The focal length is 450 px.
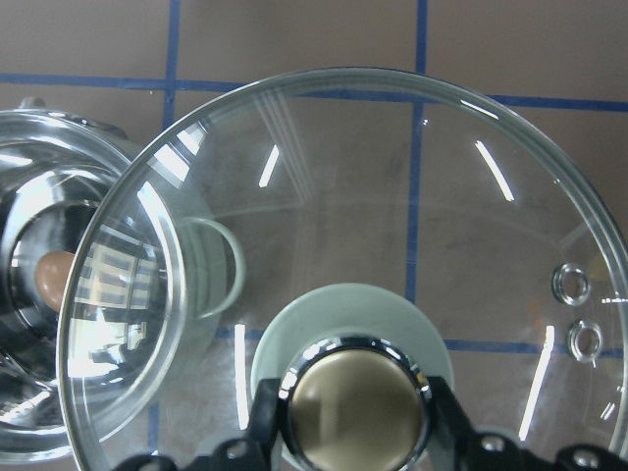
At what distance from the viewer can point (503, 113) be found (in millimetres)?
196

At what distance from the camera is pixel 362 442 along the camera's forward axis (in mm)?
132

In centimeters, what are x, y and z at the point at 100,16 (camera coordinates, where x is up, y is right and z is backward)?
(21.0, -21.3, -43.8)

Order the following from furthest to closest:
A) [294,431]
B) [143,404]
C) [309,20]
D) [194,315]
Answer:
1. [309,20]
2. [194,315]
3. [143,404]
4. [294,431]

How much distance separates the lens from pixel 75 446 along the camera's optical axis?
19.3 centimetres

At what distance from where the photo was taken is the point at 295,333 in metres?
0.16

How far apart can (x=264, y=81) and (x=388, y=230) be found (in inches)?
9.16

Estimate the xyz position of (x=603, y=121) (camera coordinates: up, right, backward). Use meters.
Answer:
(0.107, 0.274, -0.435)

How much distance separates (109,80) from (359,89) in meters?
0.33

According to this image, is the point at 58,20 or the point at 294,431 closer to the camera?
the point at 294,431

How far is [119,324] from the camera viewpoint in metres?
0.22

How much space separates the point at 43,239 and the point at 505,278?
0.41 meters

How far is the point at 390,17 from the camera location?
1.433 feet

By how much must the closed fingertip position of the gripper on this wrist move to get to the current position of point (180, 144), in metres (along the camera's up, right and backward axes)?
(0.099, -0.073, -0.044)

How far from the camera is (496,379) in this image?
1.422 ft

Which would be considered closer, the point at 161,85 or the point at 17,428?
the point at 17,428

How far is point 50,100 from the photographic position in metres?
0.44

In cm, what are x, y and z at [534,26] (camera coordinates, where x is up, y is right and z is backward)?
(20.0, 20.7, -43.6)

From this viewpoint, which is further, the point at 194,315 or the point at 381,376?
the point at 194,315

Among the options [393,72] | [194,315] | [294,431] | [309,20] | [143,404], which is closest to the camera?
[294,431]

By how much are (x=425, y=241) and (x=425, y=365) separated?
0.898 ft

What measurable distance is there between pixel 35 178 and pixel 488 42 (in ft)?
1.40

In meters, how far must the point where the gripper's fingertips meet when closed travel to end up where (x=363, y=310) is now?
0.03

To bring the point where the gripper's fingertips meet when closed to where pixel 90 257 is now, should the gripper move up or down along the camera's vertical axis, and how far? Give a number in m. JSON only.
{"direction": "up", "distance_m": 0.049}

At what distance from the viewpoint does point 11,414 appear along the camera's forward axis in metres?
0.34

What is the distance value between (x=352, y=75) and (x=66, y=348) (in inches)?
6.82

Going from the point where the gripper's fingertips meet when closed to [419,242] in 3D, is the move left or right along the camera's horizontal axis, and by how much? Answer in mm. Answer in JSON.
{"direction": "right", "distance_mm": 83}
